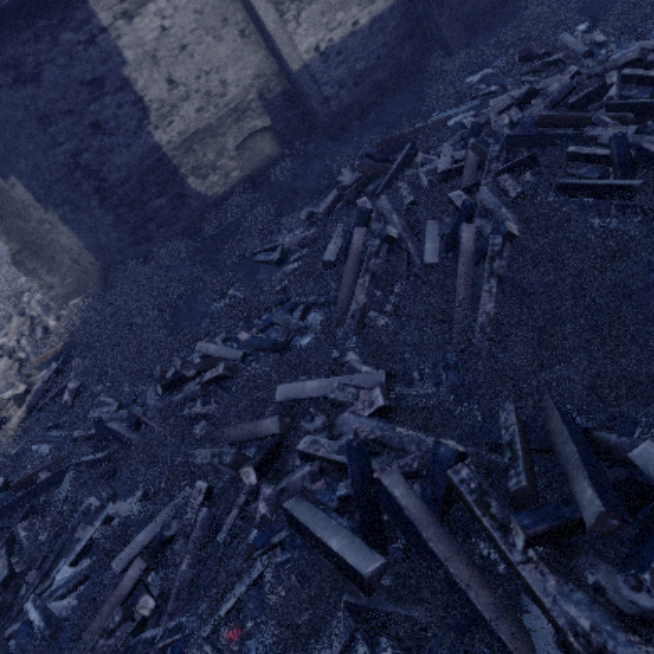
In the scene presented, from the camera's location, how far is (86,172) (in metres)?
14.0

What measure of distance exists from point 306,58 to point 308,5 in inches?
53.0

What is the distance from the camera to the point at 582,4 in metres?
13.0

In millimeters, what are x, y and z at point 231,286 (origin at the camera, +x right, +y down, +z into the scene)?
(-1983, -900, 11243)

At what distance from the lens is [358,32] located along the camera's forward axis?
47.6ft

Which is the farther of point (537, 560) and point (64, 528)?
point (64, 528)

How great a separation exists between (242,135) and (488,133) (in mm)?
8029

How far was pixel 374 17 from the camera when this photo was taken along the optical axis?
571 inches

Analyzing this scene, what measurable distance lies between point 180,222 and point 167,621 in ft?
38.0

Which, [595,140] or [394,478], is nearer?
[394,478]

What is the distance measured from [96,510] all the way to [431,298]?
5517 millimetres

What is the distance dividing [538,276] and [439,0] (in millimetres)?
11486

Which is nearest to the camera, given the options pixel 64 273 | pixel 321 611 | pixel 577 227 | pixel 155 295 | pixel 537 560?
pixel 537 560

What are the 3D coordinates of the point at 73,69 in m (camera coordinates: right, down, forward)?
(-6.35, -6.48, 12.89)

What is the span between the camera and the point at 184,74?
13.9m

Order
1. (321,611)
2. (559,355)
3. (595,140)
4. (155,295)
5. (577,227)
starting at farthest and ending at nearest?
1. (155,295)
2. (595,140)
3. (577,227)
4. (559,355)
5. (321,611)

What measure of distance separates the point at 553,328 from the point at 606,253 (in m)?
1.16

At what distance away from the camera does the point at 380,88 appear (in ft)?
50.4

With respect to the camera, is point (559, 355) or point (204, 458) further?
point (204, 458)

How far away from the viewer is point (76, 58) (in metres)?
12.8

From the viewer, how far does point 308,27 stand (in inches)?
549

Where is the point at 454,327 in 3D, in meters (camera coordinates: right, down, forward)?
(1.53, -0.03, 6.41)

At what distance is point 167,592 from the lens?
6012mm
